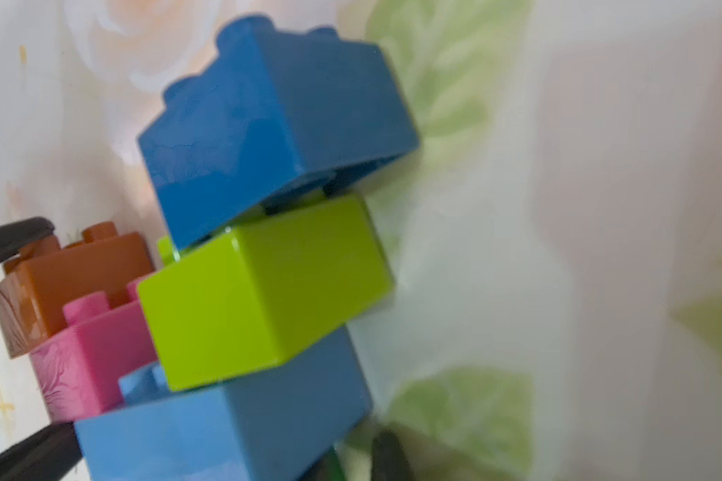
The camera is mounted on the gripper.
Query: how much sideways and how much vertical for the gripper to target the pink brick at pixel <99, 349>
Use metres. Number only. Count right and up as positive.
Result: (-0.061, +0.004)
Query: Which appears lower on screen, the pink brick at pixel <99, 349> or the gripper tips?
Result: the gripper tips
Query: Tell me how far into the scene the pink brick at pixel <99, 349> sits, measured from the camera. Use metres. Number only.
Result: 0.113
